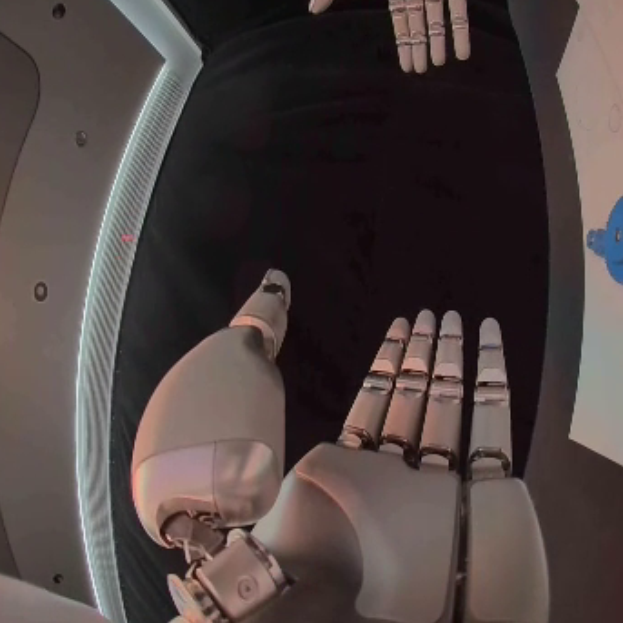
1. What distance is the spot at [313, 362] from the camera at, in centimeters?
59.4
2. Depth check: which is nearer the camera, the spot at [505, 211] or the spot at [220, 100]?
spot at [505, 211]
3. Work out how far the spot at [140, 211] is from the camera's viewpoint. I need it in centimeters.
99.4
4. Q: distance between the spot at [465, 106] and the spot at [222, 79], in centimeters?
109.6
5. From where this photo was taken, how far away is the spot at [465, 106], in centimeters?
50.8
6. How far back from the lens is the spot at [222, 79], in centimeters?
96.9
